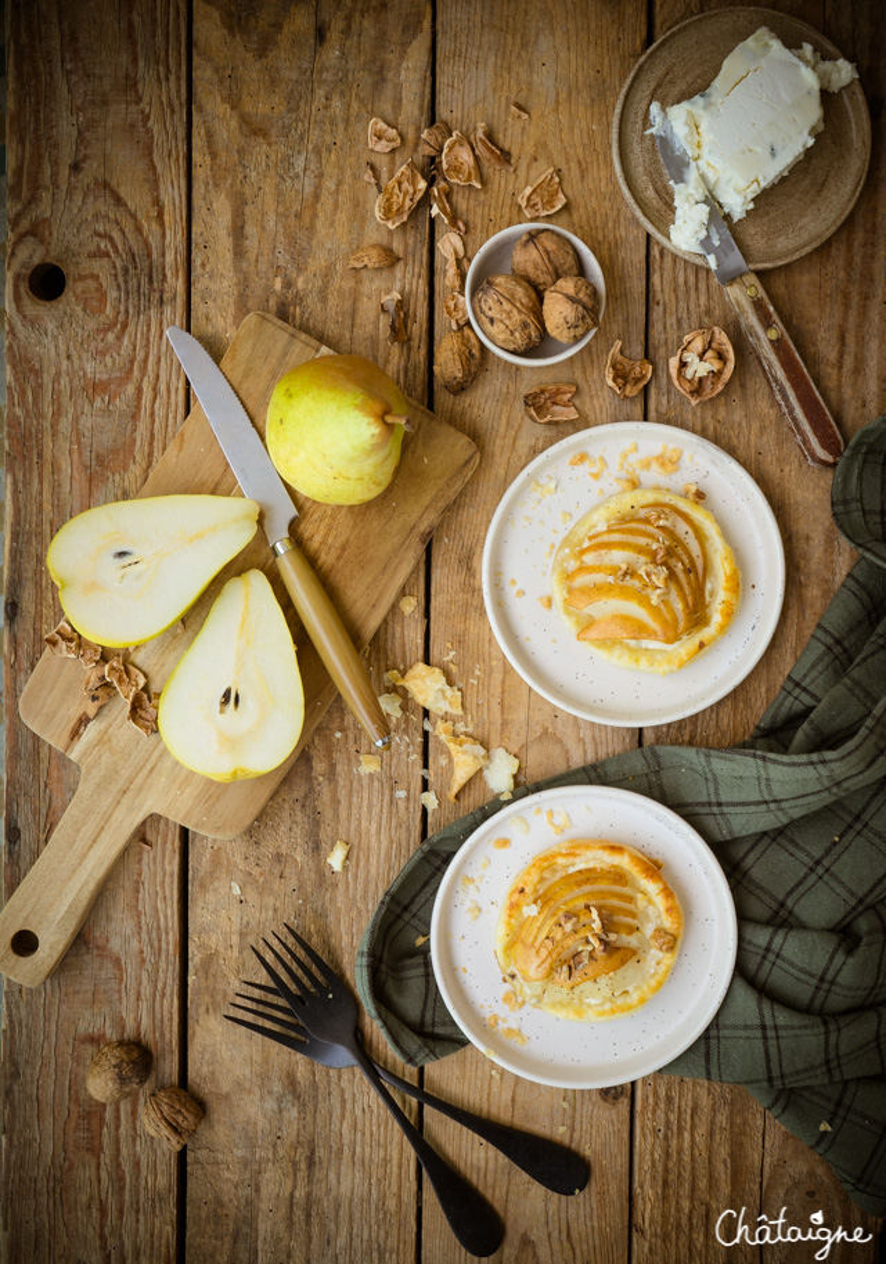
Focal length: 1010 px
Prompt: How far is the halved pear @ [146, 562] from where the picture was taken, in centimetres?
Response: 48.1 cm

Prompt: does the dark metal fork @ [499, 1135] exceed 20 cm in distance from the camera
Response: yes

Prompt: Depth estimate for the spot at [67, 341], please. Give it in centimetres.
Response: 52.4 cm

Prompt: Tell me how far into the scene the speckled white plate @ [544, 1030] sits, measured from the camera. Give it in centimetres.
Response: 49.9 cm

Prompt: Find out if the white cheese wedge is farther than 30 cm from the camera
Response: yes

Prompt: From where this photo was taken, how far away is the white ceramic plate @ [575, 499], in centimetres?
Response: 50.5 cm

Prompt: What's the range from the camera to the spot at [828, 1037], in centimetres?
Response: 48.8 cm

